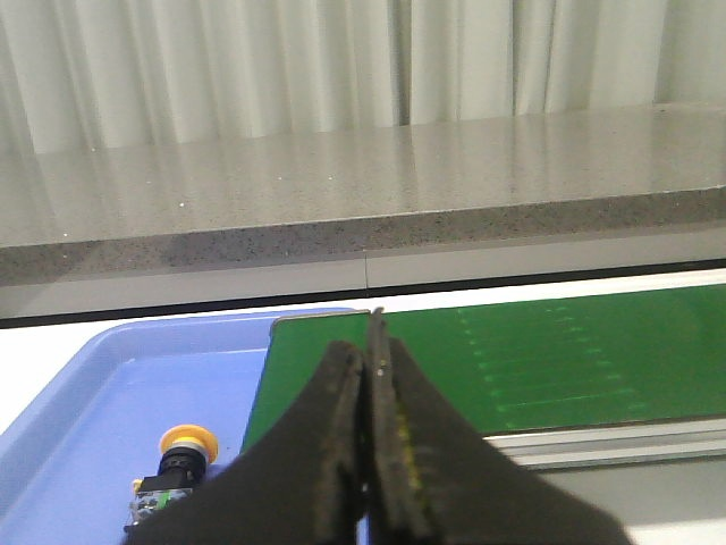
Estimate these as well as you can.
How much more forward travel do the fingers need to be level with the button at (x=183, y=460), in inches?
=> 6.9 in
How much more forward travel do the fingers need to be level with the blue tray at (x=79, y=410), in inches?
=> 10.5 in
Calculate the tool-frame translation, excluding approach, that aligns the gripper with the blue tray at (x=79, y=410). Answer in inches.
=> Left: 8.4 in / down: 7.6 in
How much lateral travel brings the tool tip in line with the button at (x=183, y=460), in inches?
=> Left: 4.1 in
